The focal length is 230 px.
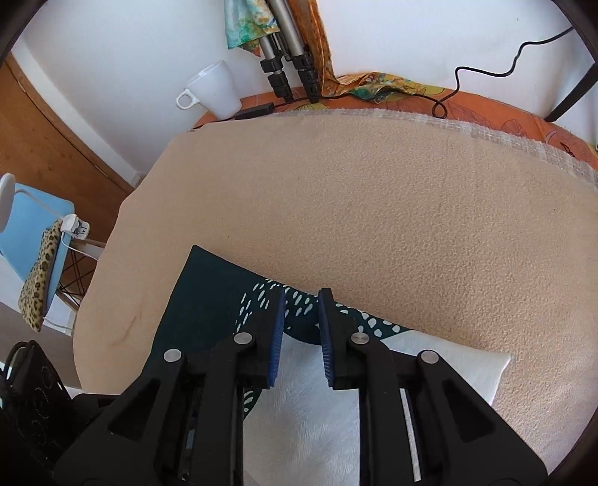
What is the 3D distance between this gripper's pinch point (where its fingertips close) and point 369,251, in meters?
0.053

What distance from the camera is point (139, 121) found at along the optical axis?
632mm

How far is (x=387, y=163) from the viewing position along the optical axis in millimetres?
174

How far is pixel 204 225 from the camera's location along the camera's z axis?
21.9 centimetres

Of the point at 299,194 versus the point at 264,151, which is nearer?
the point at 299,194

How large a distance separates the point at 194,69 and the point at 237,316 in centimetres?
48.8

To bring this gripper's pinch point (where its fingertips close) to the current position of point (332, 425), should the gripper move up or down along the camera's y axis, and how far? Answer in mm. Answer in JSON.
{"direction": "down", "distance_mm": 67}

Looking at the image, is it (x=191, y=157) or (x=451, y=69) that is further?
(x=191, y=157)

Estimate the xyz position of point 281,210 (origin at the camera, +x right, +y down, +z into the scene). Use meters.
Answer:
(-0.016, -0.022, 0.190)

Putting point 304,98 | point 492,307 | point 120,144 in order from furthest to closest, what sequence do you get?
point 120,144, point 304,98, point 492,307

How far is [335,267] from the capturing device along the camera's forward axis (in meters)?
0.150

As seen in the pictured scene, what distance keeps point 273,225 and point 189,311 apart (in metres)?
0.096

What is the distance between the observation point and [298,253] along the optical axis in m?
0.165

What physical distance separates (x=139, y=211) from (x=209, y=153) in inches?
6.15

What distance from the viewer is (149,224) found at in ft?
0.896

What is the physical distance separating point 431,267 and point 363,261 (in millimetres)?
44

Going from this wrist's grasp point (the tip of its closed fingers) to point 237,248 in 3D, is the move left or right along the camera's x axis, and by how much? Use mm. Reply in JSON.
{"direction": "left", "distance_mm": 54}

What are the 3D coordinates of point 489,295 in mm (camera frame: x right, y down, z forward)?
(110, 34, 99)

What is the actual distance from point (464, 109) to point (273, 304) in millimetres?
276

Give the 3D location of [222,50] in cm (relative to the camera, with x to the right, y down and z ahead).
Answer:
(-14.0, -33.1, 29.2)

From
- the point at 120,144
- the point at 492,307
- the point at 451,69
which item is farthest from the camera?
the point at 120,144

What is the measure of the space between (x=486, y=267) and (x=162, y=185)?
15.88 inches

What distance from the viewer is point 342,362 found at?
70 mm

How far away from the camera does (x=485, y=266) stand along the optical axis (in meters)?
0.108

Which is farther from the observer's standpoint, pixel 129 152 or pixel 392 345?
pixel 129 152

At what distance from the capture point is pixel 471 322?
98 millimetres

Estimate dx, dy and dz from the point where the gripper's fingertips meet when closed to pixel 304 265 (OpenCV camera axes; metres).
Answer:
(0.001, -0.018, 0.030)
